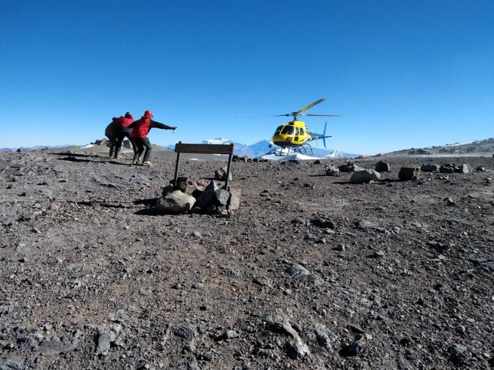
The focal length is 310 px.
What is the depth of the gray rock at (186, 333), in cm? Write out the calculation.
Edges: (173, 328), (196, 335)
Actual size ≈ 21.9 cm
Apparent size = √((196 - 173)² + (335 - 328)²) = 24 px
Distance = focal length × actual size / apparent size = 310 × 21.9 / 24 = 282.9 cm
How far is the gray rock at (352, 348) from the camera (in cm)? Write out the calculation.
Edges: (342, 355), (363, 342)
Actual size ≈ 22.0 cm
Apparent size = √((363 - 342)² + (355 - 342)²) = 25 px
Distance = focal length × actual size / apparent size = 310 × 22.0 / 25 = 272.8 cm
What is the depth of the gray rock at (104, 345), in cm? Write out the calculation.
Edges: (105, 332), (102, 355)
Actual size ≈ 19.4 cm
Apparent size = √((105 - 102)² + (355 - 332)²) = 23 px
Distance = focal length × actual size / apparent size = 310 × 19.4 / 23 = 261.5 cm
